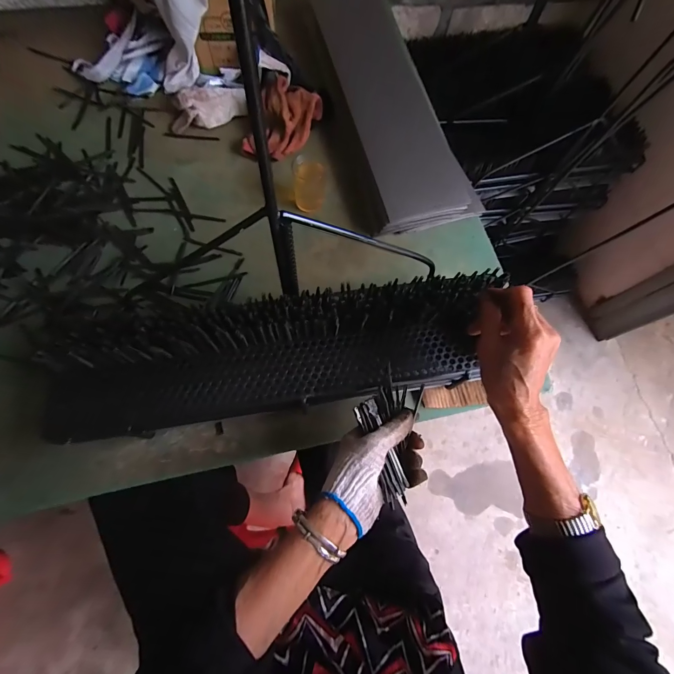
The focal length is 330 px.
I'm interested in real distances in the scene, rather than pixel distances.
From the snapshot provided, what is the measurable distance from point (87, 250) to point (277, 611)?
59.6cm

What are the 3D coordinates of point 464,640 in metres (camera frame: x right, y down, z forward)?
(0.341, 0.811, 0.886)

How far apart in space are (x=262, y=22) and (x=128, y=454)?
0.751m

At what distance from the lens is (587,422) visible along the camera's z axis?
44.98 inches

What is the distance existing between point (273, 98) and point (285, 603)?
29.24 inches

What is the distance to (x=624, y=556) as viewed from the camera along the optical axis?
101.4 centimetres

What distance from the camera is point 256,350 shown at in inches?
17.06

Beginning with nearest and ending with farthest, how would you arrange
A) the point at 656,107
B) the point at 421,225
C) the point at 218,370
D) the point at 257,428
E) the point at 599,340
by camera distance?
the point at 218,370 → the point at 257,428 → the point at 421,225 → the point at 656,107 → the point at 599,340

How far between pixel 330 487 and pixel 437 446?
2.781ft

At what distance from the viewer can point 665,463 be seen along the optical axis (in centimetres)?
111.5

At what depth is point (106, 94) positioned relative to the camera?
2.173 ft

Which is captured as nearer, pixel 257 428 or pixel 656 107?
pixel 257 428

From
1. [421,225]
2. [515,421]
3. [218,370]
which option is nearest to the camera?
[515,421]

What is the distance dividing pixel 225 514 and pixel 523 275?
4.392 feet

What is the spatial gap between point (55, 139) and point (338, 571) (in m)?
0.882

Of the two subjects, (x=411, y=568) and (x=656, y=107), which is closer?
(x=411, y=568)

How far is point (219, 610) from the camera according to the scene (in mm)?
289

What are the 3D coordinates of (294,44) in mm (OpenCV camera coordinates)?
(-98, -675, 767)

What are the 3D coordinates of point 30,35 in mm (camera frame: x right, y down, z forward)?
(-676, -665, 732)

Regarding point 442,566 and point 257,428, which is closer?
point 257,428

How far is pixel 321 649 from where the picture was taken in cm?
33.7

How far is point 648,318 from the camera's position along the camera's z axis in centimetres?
107.2

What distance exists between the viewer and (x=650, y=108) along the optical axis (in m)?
0.876
